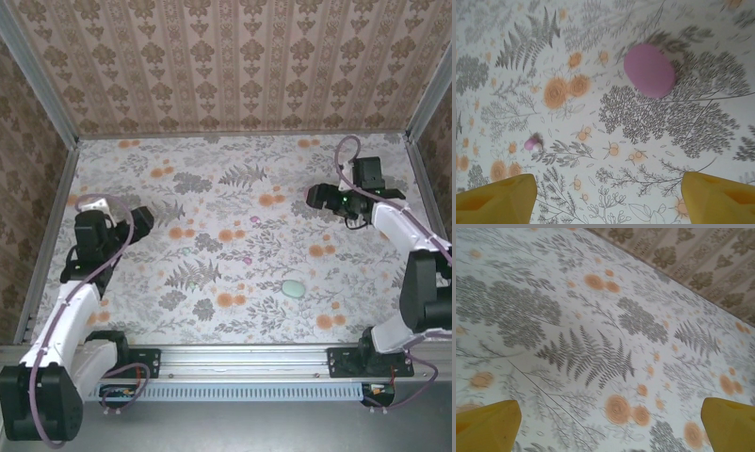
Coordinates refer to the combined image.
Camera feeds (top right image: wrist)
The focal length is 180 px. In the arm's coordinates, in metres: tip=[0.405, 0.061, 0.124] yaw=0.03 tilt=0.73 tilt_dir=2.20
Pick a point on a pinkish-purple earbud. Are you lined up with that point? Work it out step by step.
Pinkish-purple earbud: pixel (533, 143)
Spot straight below the gripper: (656, 158)
Offset right in the image ≈ -0.171 m
Offset up in the image ≈ 0.016 m
Image right, in the arm's axes = (cos(yaw), sin(yaw)) = (cos(0.03), sin(0.03)) = (1.000, 0.030)
Image up, in the arm's axes = (-sin(yaw), cos(yaw)) = (-0.030, 1.000)
Move = offset right × image right + offset up × image up = -0.171 × (1.000, 0.030) + 0.016 × (-0.030, 1.000) = (-0.171, 0.011) m
Target = tip + move = (0.405, 0.061) + (-0.171, 0.011) = (0.234, 0.072) m
Distance to move = √((-0.171)² + 0.011²) = 0.171 m
Lined up (within 0.02 m)? 0.171 ≥ 0.02, so no
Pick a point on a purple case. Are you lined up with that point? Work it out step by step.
Purple case: pixel (649, 70)
Spot straight below the gripper: (656, 158)
Offset right in the image ≈ 0.004 m
Offset up in the image ≈ 0.088 m
Image right, in the arm's axes = (cos(yaw), sin(yaw)) = (cos(0.03), sin(0.03)) = (1.000, 0.030)
Image up, in the arm's axes = (-sin(yaw), cos(yaw)) = (-0.030, 1.000)
Move = offset right × image right + offset up × image up = 0.004 × (1.000, 0.030) + 0.088 × (-0.030, 1.000) = (0.001, 0.088) m
Target = tip + move = (0.405, 0.061) + (0.001, 0.088) = (0.406, 0.149) m
Distance to move = √(0.001² + 0.088²) = 0.088 m
Lined up (within 0.02 m)? 0.088 ≥ 0.02, so no
